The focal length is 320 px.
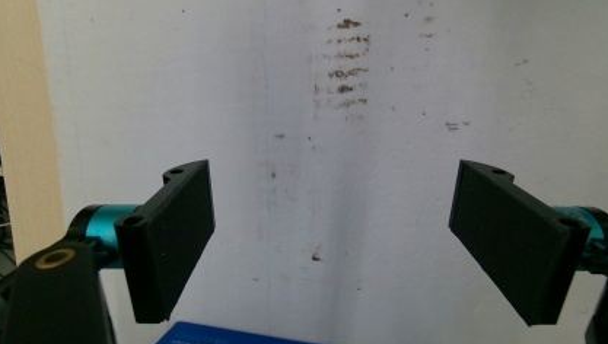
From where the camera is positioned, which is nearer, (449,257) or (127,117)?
(449,257)

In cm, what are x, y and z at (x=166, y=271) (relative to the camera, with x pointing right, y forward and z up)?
(-3.3, 7.5, -2.4)

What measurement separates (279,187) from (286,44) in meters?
0.109

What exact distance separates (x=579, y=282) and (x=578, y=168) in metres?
0.083

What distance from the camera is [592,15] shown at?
198 mm

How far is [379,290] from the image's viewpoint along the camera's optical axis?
253 millimetres

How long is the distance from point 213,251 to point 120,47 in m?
0.188

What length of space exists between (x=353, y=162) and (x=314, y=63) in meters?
0.079

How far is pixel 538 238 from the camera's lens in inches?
2.77

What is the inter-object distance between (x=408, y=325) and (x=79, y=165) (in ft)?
1.045

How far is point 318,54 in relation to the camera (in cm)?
23.2

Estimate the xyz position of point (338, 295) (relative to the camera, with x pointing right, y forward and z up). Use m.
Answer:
(0.029, 0.260, -0.102)

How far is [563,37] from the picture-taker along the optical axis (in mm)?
202

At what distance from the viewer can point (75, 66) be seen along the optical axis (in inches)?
10.66

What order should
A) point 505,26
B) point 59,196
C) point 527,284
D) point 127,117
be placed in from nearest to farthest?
1. point 527,284
2. point 505,26
3. point 127,117
4. point 59,196

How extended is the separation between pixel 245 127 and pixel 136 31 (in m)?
0.120

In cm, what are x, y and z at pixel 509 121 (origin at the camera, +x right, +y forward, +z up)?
(14.1, 21.6, 3.5)

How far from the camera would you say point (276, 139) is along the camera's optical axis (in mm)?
248

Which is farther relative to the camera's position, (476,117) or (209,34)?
(209,34)

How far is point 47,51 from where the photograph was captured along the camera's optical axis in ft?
0.897

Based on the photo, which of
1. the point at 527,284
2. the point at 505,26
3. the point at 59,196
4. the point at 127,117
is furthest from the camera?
the point at 59,196

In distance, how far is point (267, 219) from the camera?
10.25 inches

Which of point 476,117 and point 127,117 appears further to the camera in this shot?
point 127,117
